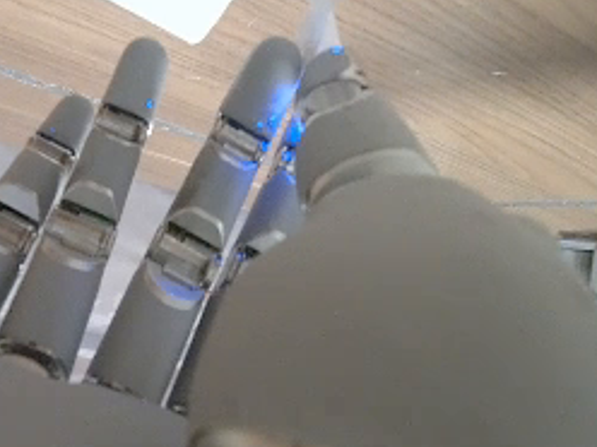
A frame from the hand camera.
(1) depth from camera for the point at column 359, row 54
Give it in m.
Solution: 0.258 m.
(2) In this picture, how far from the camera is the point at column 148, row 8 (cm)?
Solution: 20.6 cm.
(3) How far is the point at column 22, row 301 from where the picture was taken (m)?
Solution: 0.099 m.
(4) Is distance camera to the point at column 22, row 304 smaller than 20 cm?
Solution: Yes.
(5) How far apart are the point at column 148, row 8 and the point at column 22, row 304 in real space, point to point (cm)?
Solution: 14.1 cm.
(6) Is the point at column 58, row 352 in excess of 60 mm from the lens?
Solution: Yes.
